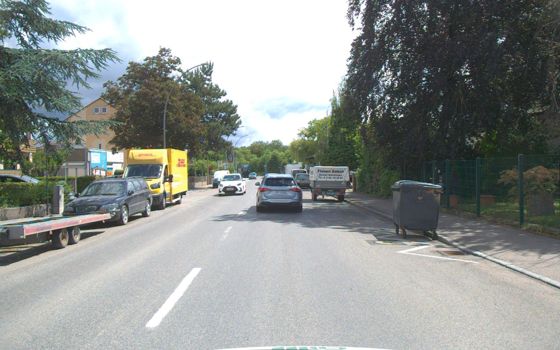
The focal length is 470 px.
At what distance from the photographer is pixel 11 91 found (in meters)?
13.4

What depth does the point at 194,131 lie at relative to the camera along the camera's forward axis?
40.3 meters

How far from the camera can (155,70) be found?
138 ft

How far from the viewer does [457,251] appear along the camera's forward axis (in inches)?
374

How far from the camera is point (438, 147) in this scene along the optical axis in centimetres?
1824

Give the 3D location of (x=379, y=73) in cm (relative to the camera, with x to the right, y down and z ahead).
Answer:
(431, -428, 2147)

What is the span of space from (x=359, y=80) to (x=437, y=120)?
480 cm

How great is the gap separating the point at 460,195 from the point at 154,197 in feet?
41.4

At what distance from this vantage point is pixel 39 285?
681cm

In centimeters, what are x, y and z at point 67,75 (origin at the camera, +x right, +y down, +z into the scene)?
(-718, -303, 1555)

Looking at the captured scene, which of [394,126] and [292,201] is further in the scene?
[394,126]

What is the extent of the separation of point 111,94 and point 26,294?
39.2 metres

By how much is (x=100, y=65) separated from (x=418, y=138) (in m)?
11.6

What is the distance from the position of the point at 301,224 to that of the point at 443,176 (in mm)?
6252

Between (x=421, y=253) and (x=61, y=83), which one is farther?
(x=61, y=83)

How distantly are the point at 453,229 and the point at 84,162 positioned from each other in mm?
46454

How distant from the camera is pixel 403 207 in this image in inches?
441

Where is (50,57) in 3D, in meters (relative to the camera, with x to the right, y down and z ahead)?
(-7.17, -3.35, 14.40)

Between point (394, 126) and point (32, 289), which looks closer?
point (32, 289)

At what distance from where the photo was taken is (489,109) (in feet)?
54.6

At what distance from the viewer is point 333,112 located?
43693 millimetres

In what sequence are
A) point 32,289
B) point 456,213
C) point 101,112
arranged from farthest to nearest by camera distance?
point 101,112
point 456,213
point 32,289

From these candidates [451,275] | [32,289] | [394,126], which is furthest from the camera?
[394,126]
